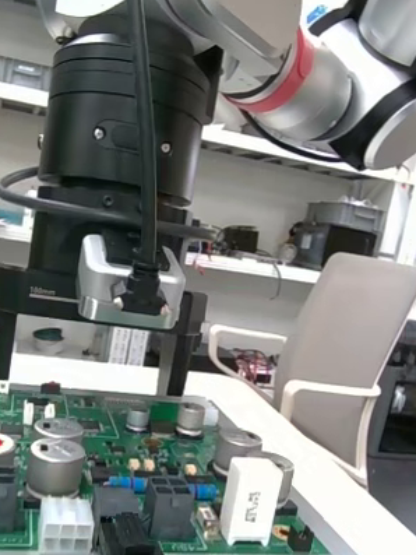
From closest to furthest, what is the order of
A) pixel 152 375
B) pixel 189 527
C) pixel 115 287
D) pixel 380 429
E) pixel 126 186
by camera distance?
pixel 189 527, pixel 115 287, pixel 126 186, pixel 152 375, pixel 380 429

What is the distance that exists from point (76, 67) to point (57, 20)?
5.6 cm

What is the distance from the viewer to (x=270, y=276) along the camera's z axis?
2828 mm

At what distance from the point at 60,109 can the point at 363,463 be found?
1229 millimetres

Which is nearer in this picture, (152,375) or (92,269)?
(92,269)

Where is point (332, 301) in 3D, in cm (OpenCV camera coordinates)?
(34.8, 7.1, 158.0)

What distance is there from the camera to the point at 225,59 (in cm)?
34.7

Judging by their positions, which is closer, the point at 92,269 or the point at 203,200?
the point at 92,269

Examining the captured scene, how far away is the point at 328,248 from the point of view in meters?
2.964

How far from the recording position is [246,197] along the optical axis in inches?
125.09

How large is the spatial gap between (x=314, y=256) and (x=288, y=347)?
1436mm

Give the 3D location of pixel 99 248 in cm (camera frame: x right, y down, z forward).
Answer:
(-5.3, -1.4, 26.6)

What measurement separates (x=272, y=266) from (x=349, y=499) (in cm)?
230.8

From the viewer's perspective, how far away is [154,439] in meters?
0.248

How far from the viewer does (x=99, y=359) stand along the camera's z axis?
9.302ft

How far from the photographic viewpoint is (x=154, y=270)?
0.815ft

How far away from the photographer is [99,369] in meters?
0.850

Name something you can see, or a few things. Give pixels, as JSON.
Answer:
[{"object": "small black plug", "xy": [124, 543]}]
